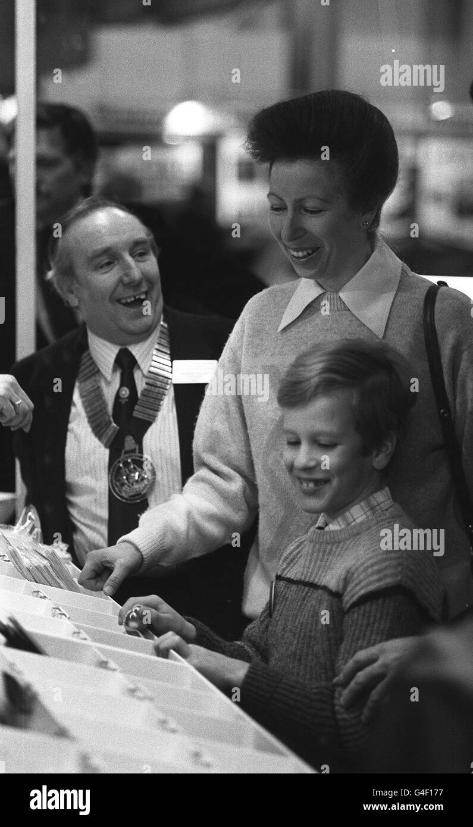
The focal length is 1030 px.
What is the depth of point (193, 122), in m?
2.22
